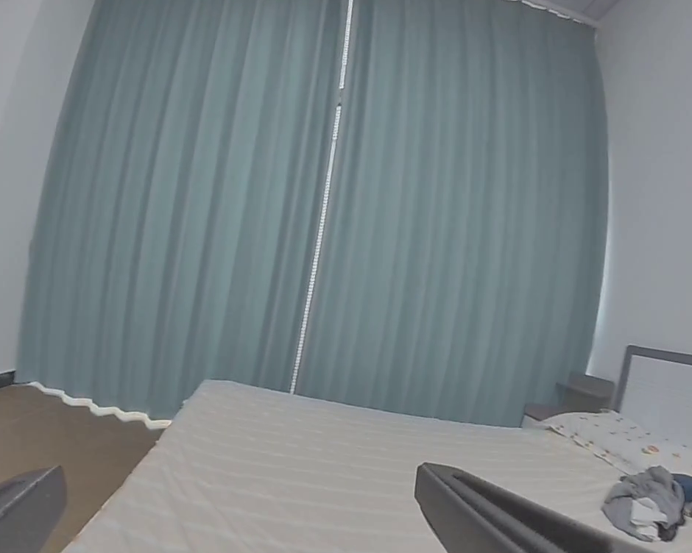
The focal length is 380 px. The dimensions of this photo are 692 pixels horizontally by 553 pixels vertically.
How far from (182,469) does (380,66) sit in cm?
214.4

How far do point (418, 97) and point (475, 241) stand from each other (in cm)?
83.3

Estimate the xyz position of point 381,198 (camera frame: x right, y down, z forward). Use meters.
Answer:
(0.190, -0.402, 2.005)

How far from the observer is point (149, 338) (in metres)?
1.826

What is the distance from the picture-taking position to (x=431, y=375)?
2012 mm

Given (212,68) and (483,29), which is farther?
(483,29)

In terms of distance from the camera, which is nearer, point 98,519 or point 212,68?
point 98,519

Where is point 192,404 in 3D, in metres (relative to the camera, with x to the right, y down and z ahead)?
(-0.481, 0.421, 1.126)

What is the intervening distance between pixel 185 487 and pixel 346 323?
1.367 m

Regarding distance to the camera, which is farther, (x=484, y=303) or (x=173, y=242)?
(x=484, y=303)

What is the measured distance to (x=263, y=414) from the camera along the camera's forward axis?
1236mm

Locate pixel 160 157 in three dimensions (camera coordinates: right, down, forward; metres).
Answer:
(-0.984, -0.671, 1.866)

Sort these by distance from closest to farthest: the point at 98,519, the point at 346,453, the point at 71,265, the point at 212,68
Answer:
the point at 98,519, the point at 346,453, the point at 71,265, the point at 212,68

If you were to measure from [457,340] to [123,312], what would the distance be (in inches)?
70.59

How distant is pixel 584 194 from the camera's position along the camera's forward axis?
85.77 inches

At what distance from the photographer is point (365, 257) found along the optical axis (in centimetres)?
198.5

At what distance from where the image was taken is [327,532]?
62.9 centimetres

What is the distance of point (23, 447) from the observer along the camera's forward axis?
1117mm

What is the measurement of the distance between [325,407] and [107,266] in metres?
1.378

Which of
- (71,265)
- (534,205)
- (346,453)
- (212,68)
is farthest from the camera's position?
(534,205)

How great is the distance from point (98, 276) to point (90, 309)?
0.194 m

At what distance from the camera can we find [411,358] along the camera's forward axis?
2000 mm

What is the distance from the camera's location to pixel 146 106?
186.3 cm
